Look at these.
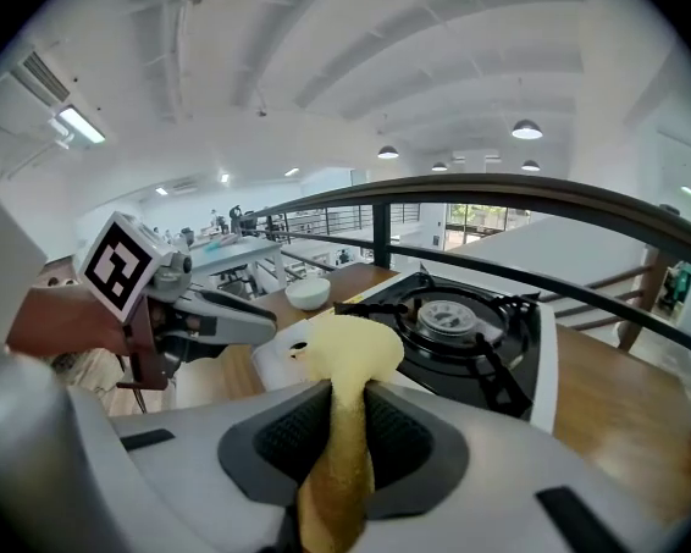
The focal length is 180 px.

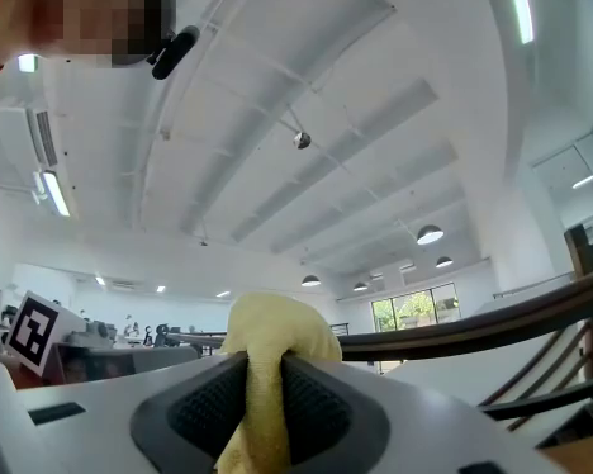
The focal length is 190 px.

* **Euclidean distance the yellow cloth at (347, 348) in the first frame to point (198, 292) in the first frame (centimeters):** 17.3
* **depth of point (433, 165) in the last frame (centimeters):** 349.8
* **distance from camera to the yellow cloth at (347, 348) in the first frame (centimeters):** 10.7
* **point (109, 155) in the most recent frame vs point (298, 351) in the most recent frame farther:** point (109, 155) in the most recent frame
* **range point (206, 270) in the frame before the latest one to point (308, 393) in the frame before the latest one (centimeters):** 118.2
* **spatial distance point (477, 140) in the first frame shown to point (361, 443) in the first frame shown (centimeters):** 682.3
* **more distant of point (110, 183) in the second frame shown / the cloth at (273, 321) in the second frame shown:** point (110, 183) in the second frame shown
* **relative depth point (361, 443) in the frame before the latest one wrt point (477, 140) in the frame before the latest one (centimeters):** -390.2
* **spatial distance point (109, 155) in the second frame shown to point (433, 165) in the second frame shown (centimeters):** 582.6
